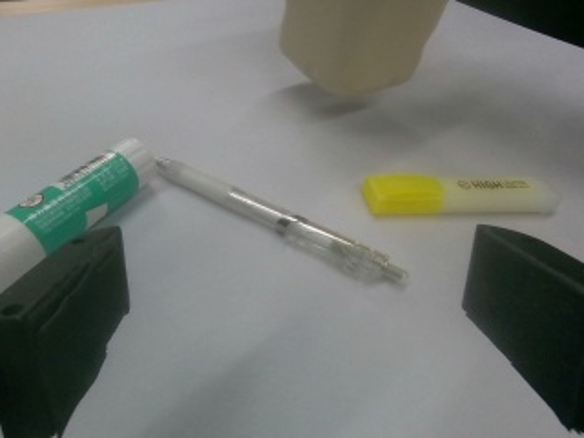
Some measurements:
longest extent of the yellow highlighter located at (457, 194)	0.118 metres
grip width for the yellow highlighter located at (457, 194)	0.022 metres
